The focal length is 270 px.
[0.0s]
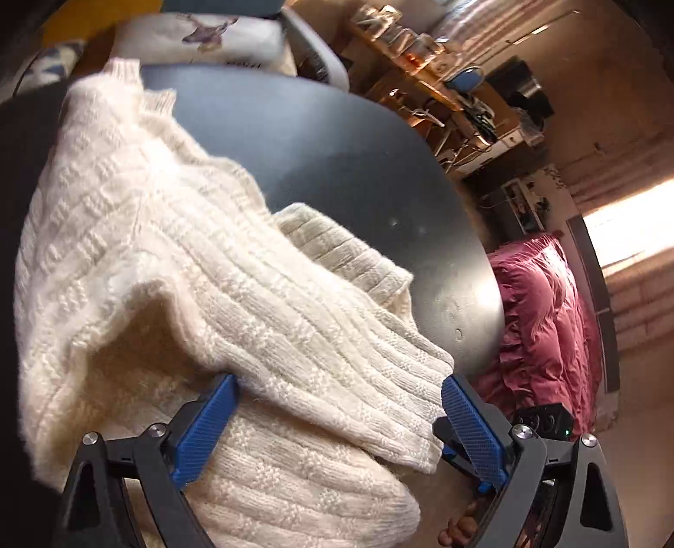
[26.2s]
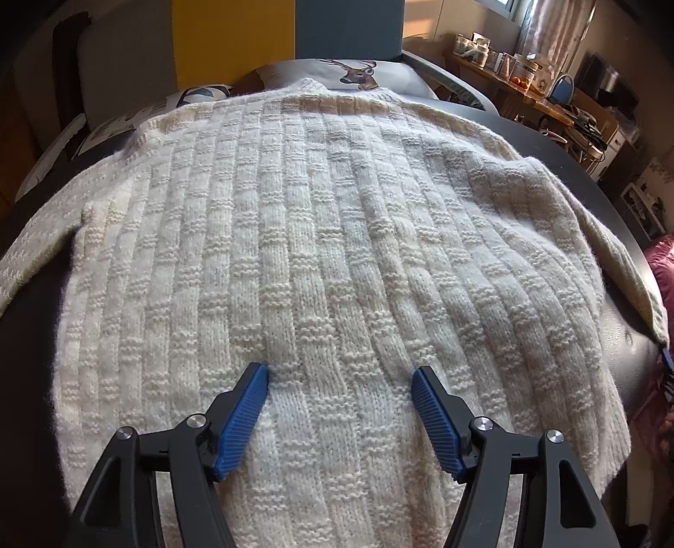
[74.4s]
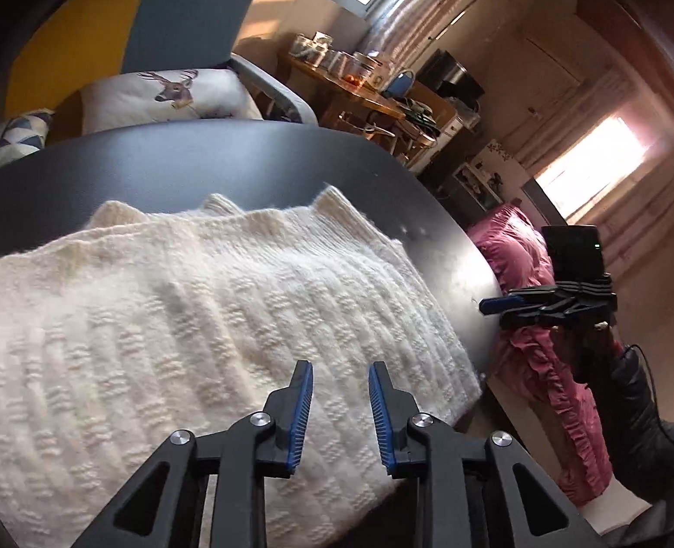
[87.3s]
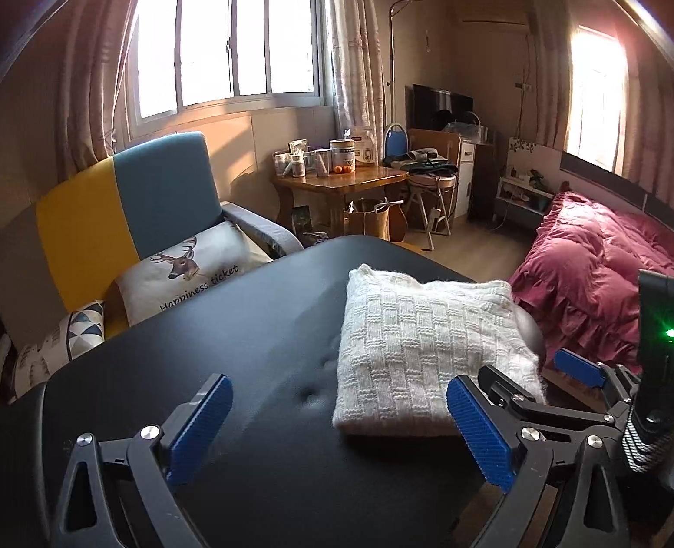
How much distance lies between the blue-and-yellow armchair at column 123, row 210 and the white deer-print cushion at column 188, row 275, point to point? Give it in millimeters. Best guess: 387 millimetres.
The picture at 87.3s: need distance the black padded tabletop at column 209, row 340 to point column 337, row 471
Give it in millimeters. About 283 millimetres.
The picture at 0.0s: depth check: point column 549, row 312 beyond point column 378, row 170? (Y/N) Y.
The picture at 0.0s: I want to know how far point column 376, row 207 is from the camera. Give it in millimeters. Roughly 339 millimetres.
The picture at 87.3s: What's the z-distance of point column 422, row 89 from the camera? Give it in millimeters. 1722 millimetres from the camera.
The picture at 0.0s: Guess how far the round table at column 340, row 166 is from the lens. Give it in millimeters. Estimated at 330 millimetres.
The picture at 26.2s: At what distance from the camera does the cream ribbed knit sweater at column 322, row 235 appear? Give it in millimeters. 151 millimetres from the camera.
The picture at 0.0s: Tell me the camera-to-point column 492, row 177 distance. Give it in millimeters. 2048 millimetres, roughly.
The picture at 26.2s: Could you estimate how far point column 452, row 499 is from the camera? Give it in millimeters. 75 millimetres.
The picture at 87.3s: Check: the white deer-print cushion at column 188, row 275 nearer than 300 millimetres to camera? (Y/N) N.
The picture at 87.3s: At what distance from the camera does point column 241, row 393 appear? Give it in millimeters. Close to 308 millimetres.
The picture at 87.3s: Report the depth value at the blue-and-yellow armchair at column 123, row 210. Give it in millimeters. Approximately 702 millimetres.
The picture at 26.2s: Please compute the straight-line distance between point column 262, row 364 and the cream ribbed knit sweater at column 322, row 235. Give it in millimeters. 79 millimetres
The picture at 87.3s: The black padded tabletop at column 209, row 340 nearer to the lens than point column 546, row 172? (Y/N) Y.
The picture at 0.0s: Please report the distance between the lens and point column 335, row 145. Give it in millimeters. That's 342 millimetres.
